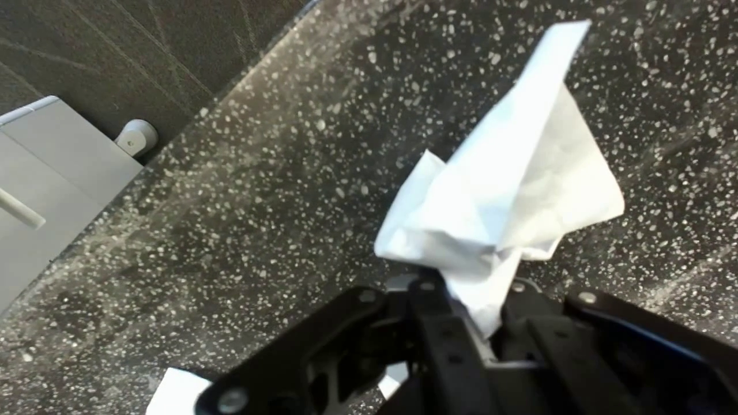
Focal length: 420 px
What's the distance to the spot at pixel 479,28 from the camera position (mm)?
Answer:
About 144 millimeters.
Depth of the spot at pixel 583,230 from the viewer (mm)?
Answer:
It's about 184 millimeters away.
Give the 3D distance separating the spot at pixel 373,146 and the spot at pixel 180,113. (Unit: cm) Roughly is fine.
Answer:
101 centimeters
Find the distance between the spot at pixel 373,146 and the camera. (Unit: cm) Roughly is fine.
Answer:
The spot at pixel 373,146 sits about 17 centimeters away.
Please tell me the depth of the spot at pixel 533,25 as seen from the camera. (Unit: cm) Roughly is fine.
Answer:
The spot at pixel 533,25 sits about 14 centimeters away.
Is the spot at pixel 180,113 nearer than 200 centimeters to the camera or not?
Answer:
yes
